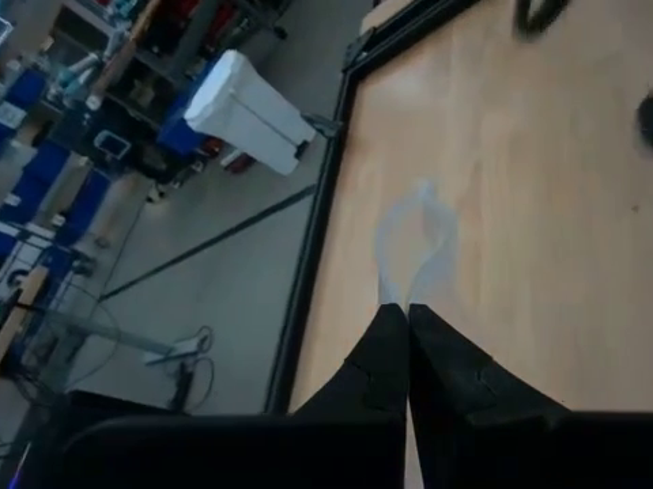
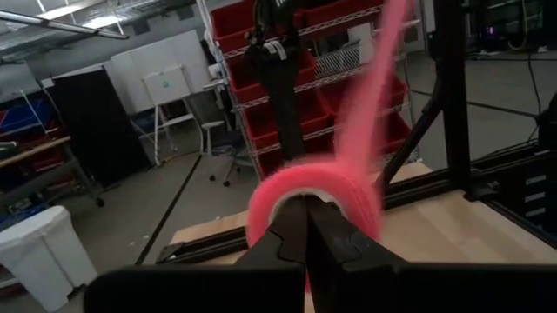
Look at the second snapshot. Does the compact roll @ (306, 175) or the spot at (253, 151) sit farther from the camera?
The spot at (253, 151).
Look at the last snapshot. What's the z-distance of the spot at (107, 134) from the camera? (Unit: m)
4.12 m.
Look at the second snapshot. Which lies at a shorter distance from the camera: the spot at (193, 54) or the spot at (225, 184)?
The spot at (225, 184).
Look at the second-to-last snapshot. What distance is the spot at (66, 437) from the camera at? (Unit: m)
1.77 m.
